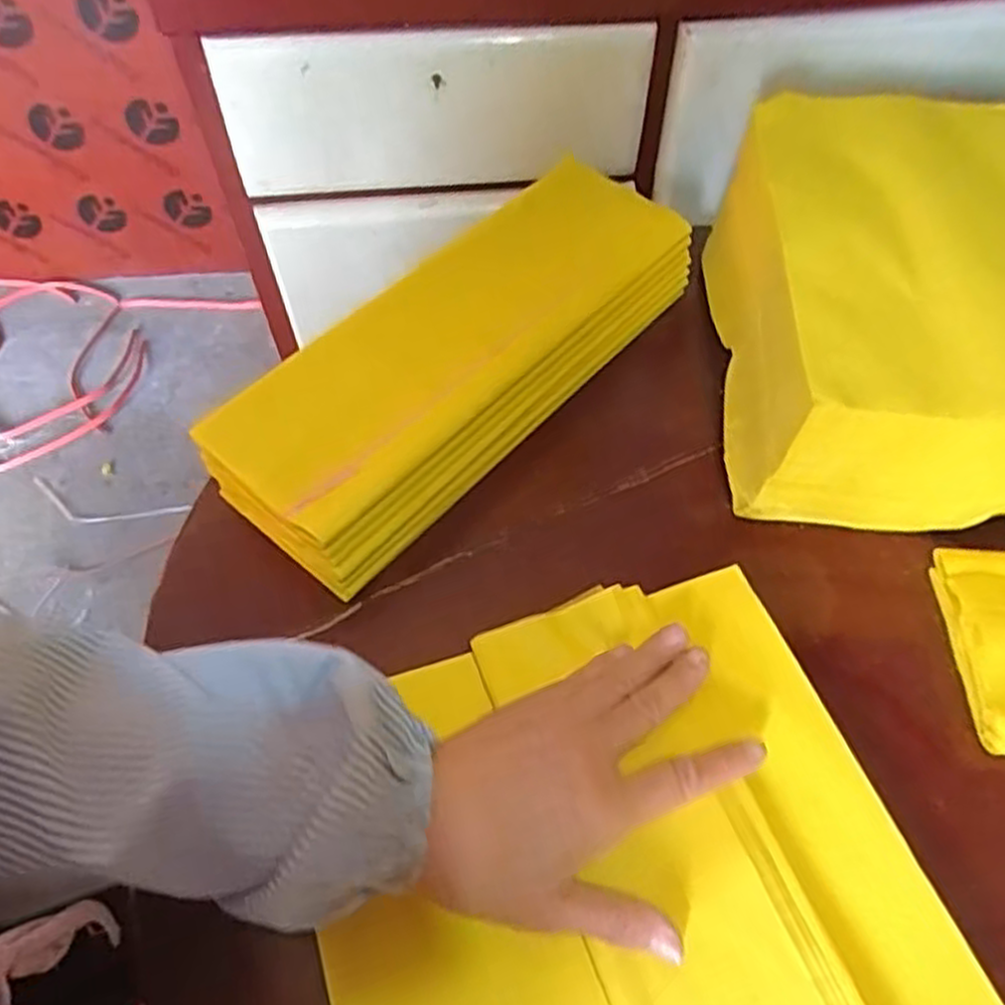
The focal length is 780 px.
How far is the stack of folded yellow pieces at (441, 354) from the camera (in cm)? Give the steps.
Edges: (257, 527), (630, 187)
True size ~ 34.0 cm
Apparent size = sqrt((630 - 257)**2 + (527 - 187)**2) = 505 px
Depth = focal length * true size / apparent size = 780 * 34.0 / 505 = 52.5 cm
